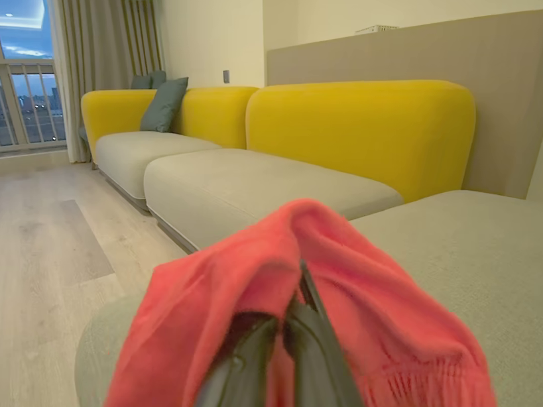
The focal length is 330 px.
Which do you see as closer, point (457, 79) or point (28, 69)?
point (457, 79)

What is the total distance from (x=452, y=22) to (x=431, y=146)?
0.557 meters

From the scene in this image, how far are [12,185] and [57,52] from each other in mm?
1499

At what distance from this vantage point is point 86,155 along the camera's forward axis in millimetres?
3593

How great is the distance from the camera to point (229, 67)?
2724 mm

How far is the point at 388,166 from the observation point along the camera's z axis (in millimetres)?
1257

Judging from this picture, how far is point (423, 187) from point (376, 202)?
0.294 metres

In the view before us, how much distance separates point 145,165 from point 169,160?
30.1 cm

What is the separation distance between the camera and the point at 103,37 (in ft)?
11.332

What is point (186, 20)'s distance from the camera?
3.140 m

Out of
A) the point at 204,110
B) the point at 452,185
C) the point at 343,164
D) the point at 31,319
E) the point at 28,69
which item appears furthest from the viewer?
the point at 28,69

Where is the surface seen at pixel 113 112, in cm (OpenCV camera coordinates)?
(-133.8, -76.8, 283.0)

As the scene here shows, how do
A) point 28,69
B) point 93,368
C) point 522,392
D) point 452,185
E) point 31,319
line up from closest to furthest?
point 522,392 < point 93,368 < point 31,319 < point 452,185 < point 28,69

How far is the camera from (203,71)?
3.073 meters

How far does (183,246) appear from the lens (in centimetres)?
151.7

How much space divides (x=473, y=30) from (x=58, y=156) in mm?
3781

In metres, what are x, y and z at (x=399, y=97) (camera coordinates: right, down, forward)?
(0.468, -0.387, 1.202)

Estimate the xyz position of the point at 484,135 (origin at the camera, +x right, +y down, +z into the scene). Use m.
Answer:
(0.827, -0.262, 1.259)

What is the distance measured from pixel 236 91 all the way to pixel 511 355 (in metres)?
2.021

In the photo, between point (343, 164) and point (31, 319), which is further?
point (343, 164)

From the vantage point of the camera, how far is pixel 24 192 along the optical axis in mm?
2519

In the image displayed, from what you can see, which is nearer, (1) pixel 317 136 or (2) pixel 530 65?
(2) pixel 530 65

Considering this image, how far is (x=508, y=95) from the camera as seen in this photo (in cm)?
117.8
